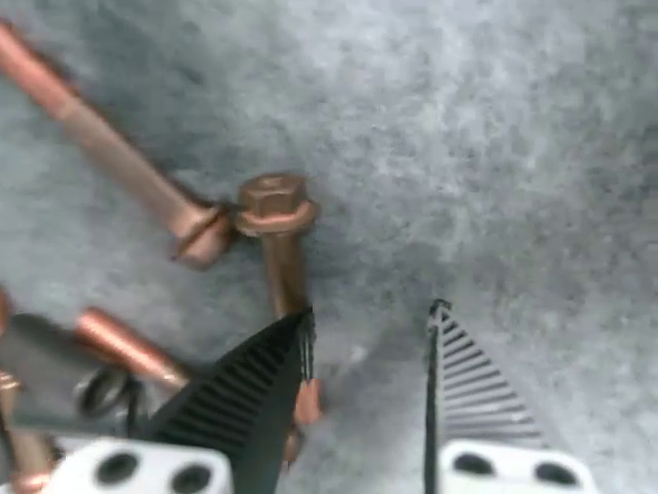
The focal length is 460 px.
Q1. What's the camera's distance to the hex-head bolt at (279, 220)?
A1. roughly 107 mm

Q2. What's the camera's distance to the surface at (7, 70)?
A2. roughly 106 mm

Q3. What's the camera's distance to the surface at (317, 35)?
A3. roughly 99 mm

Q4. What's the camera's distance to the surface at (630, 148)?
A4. roughly 102 mm

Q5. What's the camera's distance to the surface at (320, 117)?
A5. roughly 107 mm

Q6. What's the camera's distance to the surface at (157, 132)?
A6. roughly 113 mm

